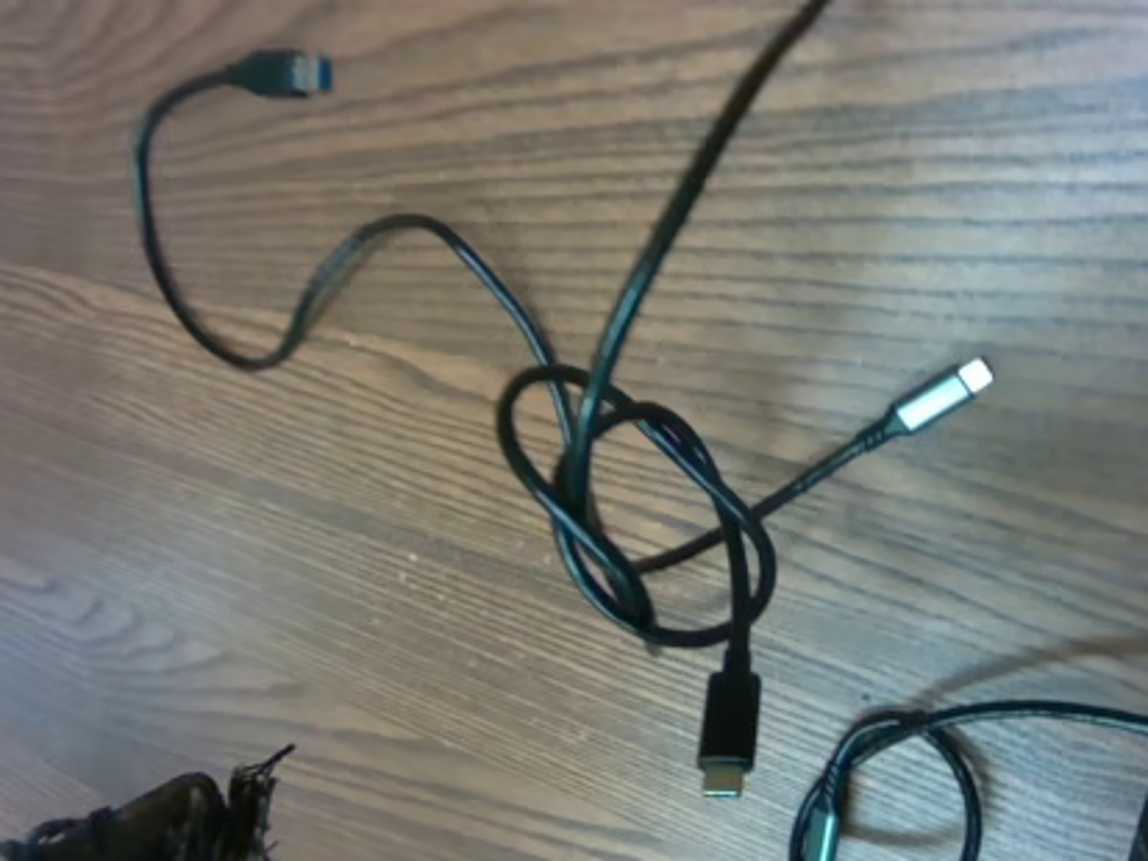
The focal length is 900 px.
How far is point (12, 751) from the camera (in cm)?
52.3
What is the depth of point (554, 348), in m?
0.313
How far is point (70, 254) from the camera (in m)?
0.413
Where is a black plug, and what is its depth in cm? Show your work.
Position in the image: (735, 690)
Endpoints: (721, 794), (739, 648)
Span in pixels = sqrt((739 - 721)**2 + (794 - 648)**2) = 147 px
True span ~ 3.3 cm
Depth = focal length * true span / span in pixels = 900 * 3.3 / 147 = 20.2 cm
